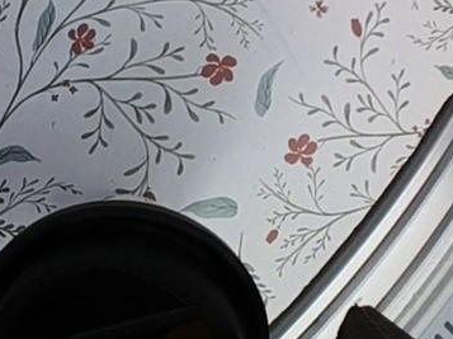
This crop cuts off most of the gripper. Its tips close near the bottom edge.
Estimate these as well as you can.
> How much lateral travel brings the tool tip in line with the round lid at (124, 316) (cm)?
1.0 cm left
